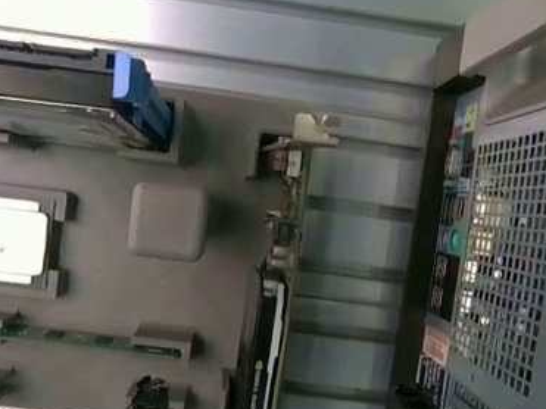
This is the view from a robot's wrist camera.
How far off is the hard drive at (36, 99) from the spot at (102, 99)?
~0.024 m.
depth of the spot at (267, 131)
~0.324 m.
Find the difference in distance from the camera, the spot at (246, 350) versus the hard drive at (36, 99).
~0.097 m.
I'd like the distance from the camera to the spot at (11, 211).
~0.336 m.
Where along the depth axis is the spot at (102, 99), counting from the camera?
~0.208 m.
